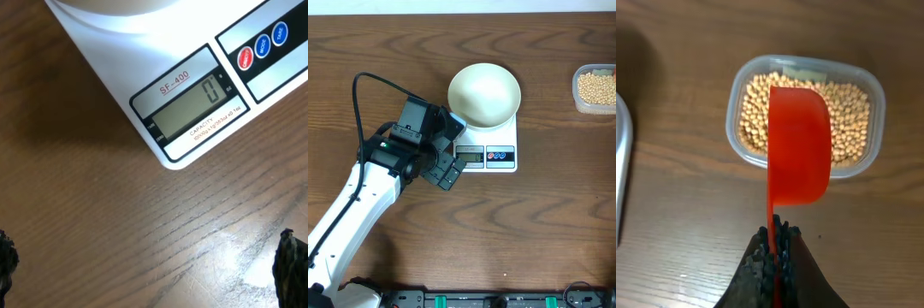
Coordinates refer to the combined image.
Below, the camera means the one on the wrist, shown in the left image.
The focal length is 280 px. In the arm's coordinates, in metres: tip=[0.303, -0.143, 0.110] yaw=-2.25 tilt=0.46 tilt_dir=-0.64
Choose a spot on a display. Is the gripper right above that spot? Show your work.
Display: at (189, 108)
Spot straight below the gripper: (148, 198)
Offset right in the image ≈ 0.028 m
Offset up in the image ≈ 0.067 m
Image right, in the arm's axes = (cos(yaw), sin(yaw)) = (cos(-2.25), sin(-2.25)) = (-0.628, -0.778)
Image up, in the arm's axes = (-sin(yaw), cos(yaw)) = (0.778, -0.628)
Move = offset right × image right + offset up × image up = 0.028 × (-0.628, -0.778) + 0.067 × (0.778, -0.628) = (0.035, -0.064) m
Target = tip + move = (0.303, -0.143) + (0.035, -0.064) = (0.338, -0.207) m
Distance to move = √(0.035² + (-0.064)²) = 0.073 m
Lined up (within 0.02 m)? 0.073 ≥ 0.02, so no
